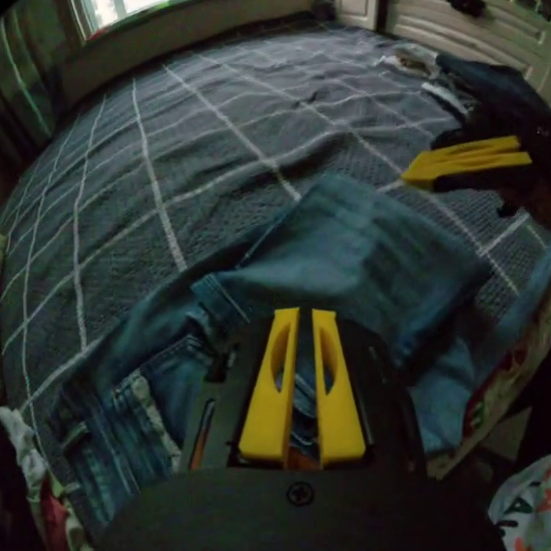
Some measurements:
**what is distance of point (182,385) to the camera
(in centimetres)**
27.2 centimetres, roughly.

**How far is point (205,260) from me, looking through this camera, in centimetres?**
About 35.8 centimetres from the camera.

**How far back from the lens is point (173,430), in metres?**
It's roughly 0.242 metres from the lens.

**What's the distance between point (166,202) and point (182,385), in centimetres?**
They're about 38.3 centimetres apart.

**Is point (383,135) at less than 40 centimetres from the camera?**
No

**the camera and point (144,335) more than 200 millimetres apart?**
Yes

